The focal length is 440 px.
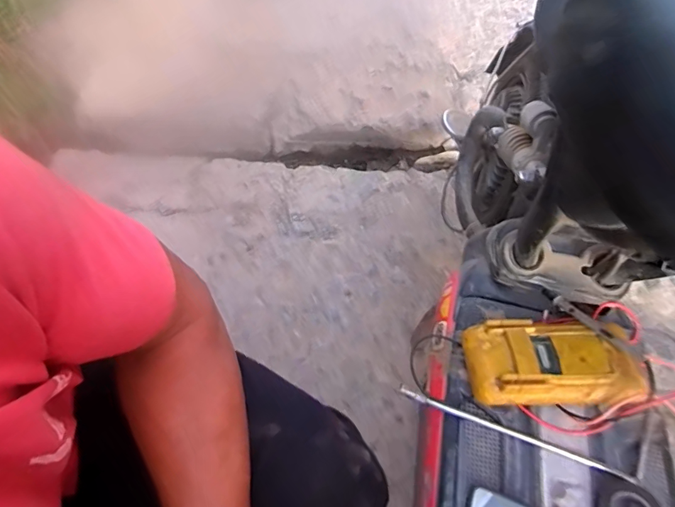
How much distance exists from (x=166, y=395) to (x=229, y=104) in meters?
1.052

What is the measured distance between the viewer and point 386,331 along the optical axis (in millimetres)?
971

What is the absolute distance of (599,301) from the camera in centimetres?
59.0

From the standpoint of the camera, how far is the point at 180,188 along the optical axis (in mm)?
1063

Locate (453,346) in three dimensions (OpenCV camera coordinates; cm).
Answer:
(14.6, 11.7, 57.2)

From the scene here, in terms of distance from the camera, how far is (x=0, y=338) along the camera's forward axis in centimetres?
17.9

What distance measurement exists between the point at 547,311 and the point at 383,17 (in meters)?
1.207

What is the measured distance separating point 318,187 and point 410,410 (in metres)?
0.560

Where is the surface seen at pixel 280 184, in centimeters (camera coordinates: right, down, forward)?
(-14.6, -17.7, 112.4)

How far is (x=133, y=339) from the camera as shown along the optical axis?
296mm

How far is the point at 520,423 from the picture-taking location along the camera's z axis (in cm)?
52.8

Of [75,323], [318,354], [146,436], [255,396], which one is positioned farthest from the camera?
[318,354]

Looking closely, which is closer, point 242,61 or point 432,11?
point 242,61

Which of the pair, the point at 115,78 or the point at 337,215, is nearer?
the point at 337,215

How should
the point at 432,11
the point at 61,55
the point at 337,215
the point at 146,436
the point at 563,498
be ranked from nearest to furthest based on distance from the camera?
1. the point at 146,436
2. the point at 563,498
3. the point at 337,215
4. the point at 61,55
5. the point at 432,11

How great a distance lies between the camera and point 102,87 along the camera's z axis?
3.998ft

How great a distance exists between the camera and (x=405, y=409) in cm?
87.2

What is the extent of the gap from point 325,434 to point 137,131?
3.503 ft

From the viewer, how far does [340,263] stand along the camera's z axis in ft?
3.323

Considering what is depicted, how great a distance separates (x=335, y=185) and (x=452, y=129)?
36.4 cm

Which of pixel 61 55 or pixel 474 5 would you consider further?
pixel 474 5

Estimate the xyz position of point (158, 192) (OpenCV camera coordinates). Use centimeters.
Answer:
(-42.7, -14.5, 104.2)

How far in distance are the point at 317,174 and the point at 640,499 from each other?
2.908 feet
